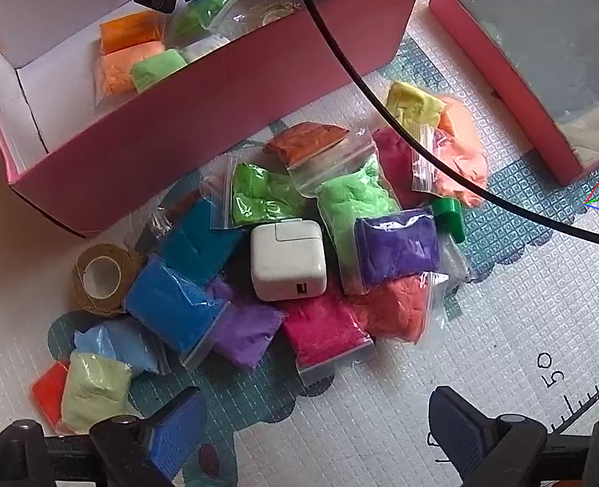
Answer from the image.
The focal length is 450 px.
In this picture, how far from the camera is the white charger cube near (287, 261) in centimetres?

roughly 26.5 cm

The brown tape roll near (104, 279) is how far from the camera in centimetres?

roughly 27.3 cm

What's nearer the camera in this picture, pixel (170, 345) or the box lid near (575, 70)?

pixel (170, 345)

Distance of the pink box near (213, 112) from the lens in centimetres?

roughly 26.9 cm

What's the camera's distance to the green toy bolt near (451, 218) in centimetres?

roughly 28.3 cm

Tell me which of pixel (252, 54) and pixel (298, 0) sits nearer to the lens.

pixel (252, 54)

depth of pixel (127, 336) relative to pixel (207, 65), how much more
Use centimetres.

roughly 4.9 cm

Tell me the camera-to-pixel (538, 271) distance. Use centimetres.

roughly 30.6 cm

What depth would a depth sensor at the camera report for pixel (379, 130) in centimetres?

roughly 29.4 cm

